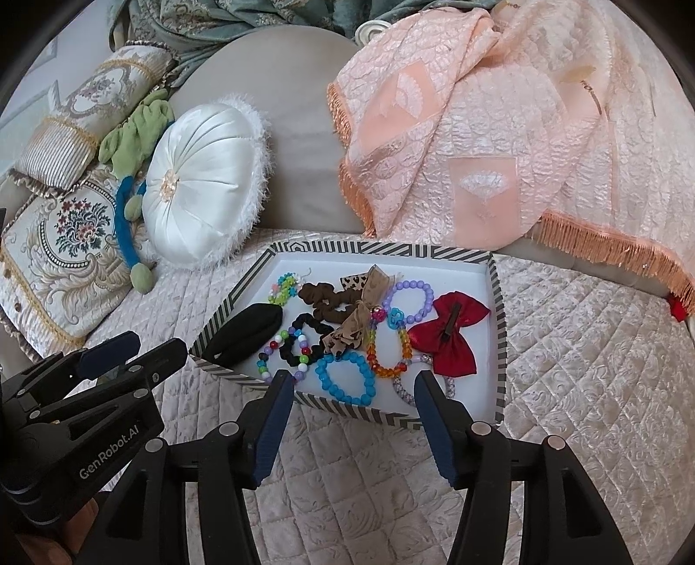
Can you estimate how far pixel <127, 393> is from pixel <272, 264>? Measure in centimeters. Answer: Approximately 34.9 centimeters.
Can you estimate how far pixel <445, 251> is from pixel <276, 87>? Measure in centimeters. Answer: Approximately 44.5 centimeters.
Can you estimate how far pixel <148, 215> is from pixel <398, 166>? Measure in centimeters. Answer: Approximately 55.4 centimeters.
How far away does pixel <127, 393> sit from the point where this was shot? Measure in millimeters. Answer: Approximately 83 millimeters.
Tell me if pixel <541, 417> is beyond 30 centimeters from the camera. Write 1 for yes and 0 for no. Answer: 0
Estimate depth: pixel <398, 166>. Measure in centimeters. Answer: Approximately 34.3 centimeters.
